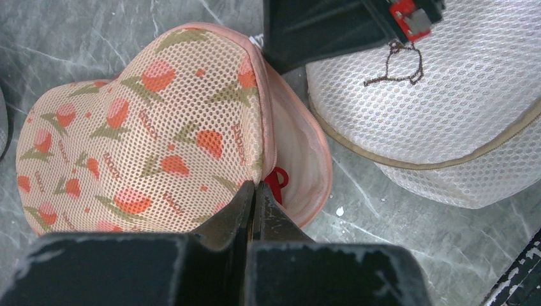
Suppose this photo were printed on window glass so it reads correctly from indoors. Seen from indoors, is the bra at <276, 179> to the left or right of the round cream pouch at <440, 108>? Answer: Left.
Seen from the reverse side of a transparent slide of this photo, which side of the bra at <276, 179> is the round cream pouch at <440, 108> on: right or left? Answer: Left.
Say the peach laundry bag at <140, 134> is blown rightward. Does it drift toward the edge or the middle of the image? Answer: The middle.
